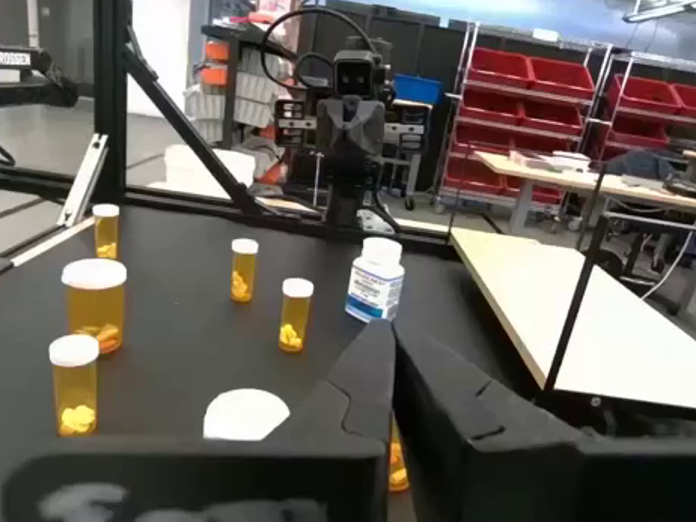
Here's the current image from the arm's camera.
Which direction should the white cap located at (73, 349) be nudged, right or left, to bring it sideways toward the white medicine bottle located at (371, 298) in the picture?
right
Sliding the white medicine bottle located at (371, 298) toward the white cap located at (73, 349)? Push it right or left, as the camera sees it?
left
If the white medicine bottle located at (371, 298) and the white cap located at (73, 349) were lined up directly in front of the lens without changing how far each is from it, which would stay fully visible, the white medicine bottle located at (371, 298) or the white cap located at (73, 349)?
the white cap
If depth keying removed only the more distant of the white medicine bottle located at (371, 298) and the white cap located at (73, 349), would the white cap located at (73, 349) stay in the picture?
yes
